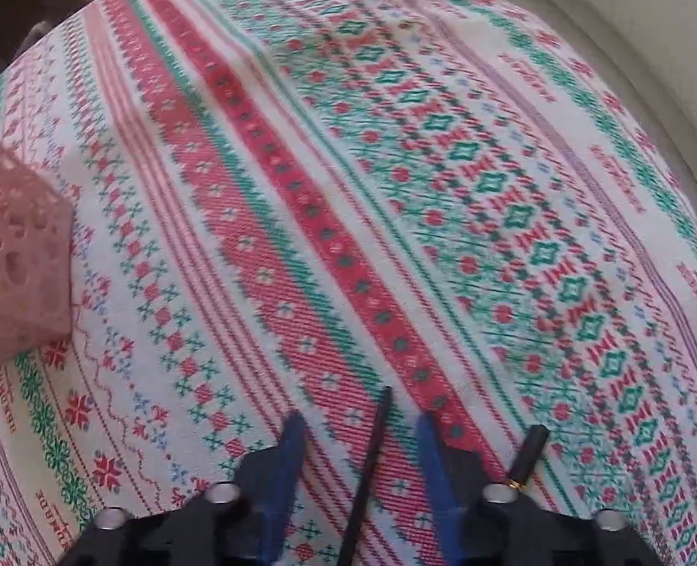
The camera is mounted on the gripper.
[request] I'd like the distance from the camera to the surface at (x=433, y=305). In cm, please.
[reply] About 13.1 cm.
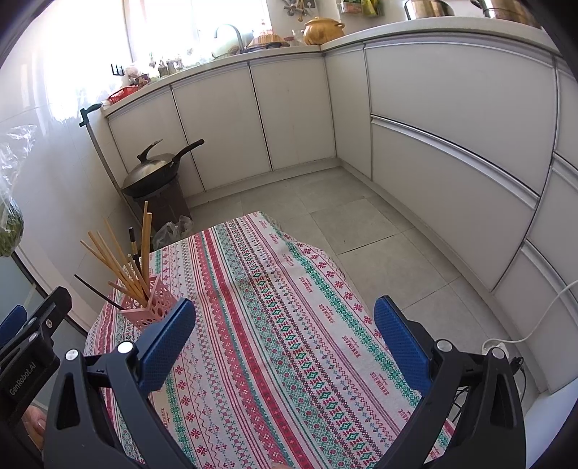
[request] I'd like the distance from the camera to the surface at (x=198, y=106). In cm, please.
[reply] About 91.9 cm.
